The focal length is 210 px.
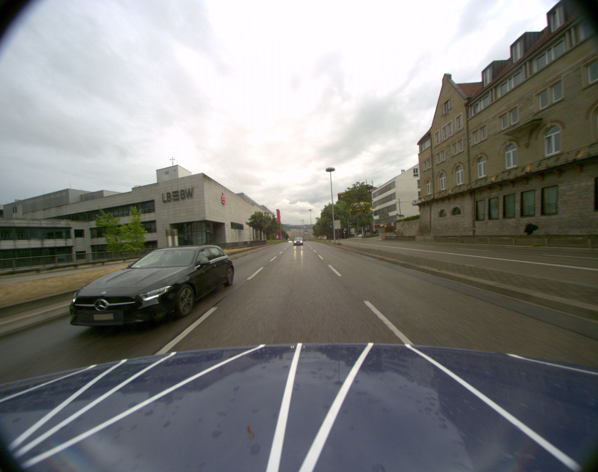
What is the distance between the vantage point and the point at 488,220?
2284 cm

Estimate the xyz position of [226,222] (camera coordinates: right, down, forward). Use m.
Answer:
(-14.91, -3.27, 42.66)

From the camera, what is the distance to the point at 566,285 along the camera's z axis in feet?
18.8

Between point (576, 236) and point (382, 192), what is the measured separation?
57.8 meters

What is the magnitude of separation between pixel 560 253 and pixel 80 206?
72.3 metres

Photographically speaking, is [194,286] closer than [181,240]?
Yes

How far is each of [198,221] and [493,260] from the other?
3737cm

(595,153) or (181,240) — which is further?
(181,240)

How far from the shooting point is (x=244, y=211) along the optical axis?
5637cm

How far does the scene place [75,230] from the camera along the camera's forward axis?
42589mm

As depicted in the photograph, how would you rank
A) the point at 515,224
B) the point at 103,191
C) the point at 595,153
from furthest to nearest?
1. the point at 103,191
2. the point at 515,224
3. the point at 595,153

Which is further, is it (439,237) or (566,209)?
(439,237)

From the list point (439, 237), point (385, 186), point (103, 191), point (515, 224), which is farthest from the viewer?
point (385, 186)

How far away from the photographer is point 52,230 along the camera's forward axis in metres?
42.3

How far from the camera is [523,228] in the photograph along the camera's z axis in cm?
1923

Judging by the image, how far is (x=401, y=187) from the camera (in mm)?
59628

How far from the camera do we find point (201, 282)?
16.2 feet

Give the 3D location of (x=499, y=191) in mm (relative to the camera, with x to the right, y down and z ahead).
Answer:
(20487, -4797, 21537)

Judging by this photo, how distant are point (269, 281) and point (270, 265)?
13.9 ft

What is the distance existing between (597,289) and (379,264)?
22.1 ft

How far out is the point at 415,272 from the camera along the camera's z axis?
8375 millimetres

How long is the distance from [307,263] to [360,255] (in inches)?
195

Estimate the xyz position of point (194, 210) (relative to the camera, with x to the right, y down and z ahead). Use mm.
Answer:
(-17302, -4478, 34347)
